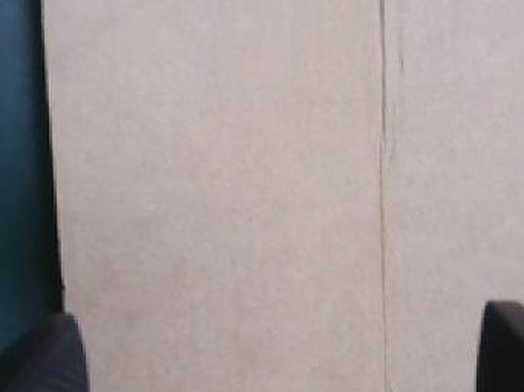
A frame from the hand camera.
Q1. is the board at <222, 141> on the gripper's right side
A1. no

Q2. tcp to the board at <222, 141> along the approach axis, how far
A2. In the pointing direction, the distance still to close between the jaws and the board at <222, 141> is 10.8 centimetres.

